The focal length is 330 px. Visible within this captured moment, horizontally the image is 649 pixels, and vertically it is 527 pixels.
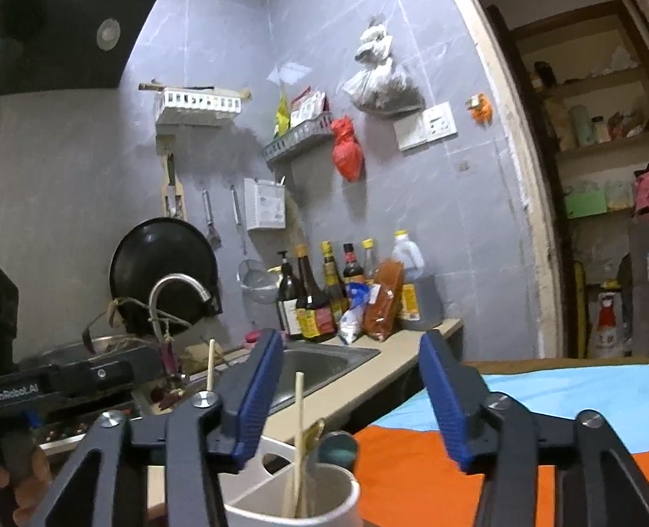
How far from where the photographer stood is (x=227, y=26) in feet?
3.304

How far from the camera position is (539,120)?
1.257 metres

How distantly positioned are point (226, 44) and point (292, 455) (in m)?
1.289

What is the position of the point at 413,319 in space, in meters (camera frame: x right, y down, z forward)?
(0.219, 0.139, 0.793)

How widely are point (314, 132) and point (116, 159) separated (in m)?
0.583

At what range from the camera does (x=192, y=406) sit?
75mm

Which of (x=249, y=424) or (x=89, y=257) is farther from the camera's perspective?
(x=89, y=257)

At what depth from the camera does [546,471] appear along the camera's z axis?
217 mm

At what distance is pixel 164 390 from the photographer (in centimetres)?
62.0

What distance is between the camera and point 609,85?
3.868 ft

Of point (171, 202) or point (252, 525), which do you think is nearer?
point (252, 525)

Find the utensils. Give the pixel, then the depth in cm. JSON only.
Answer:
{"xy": [302, 434], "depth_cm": 20.4}

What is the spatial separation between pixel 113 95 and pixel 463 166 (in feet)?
3.272

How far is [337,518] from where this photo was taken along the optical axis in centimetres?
12.6

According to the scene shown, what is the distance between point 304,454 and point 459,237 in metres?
0.706

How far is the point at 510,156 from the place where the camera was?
64.8 centimetres

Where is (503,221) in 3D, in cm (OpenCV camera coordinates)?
(41.6, -9.7, 69.0)

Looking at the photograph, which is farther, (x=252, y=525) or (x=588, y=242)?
(x=588, y=242)
